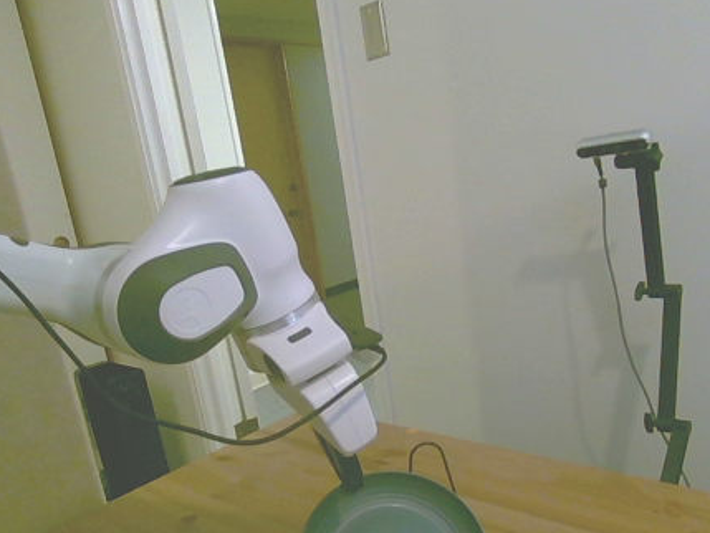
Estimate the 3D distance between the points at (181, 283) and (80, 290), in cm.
11.9
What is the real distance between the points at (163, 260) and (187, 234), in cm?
3.3
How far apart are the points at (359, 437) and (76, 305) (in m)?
0.26
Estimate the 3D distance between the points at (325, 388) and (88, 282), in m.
0.21
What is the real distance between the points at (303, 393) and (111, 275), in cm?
17.5
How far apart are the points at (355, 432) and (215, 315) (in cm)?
15.4
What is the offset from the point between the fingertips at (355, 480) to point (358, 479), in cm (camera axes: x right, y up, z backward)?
0.4, 0.4, 0.9
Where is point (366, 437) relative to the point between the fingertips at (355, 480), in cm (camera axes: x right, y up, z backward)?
2.0, 6.6, 12.5
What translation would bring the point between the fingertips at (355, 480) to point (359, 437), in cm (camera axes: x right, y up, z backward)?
1.4, 6.7, 12.9
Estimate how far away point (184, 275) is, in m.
0.48
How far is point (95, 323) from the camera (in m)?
0.52
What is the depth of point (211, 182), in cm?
51.2
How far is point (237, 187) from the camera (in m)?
0.52
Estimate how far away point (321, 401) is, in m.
0.54
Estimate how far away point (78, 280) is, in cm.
54.2
